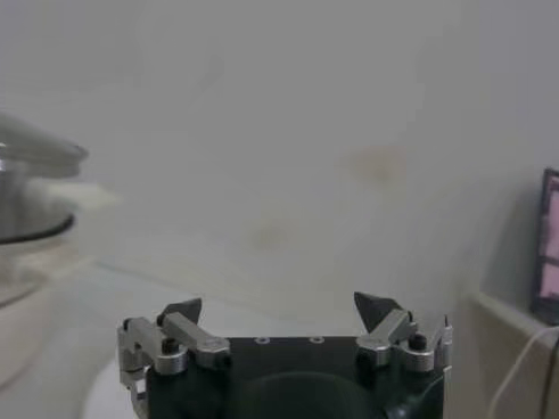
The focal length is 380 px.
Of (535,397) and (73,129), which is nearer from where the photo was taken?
(535,397)

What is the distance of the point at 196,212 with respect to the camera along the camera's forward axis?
68.3cm

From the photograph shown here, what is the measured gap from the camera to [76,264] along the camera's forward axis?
12.83 inches

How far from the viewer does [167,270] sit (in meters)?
0.68

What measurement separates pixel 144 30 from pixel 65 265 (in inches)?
20.09

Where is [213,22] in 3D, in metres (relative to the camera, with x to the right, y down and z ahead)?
(-0.119, -0.334, 0.669)

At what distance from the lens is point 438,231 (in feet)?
2.37

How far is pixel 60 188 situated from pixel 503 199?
29.32 inches

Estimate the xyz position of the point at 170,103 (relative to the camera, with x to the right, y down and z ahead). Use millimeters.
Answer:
(-198, -192, 672)

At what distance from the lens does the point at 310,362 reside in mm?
153

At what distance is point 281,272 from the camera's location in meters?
0.70

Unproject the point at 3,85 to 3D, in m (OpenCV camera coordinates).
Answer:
(-0.486, -0.218, 0.638)

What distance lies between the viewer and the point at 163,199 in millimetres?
677

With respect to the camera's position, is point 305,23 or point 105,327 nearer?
point 105,327

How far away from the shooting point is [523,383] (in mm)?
536

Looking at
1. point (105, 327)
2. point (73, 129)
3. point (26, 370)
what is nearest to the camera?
point (26, 370)

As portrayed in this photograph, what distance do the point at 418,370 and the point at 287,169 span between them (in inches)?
22.05

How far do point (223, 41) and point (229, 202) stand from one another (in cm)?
28.7

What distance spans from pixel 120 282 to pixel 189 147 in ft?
0.87

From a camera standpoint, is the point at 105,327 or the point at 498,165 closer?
the point at 105,327

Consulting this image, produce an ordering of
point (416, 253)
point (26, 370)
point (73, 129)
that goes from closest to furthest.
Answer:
point (26, 370)
point (73, 129)
point (416, 253)

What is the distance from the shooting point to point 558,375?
0.49 metres

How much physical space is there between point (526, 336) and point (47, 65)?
89.3cm
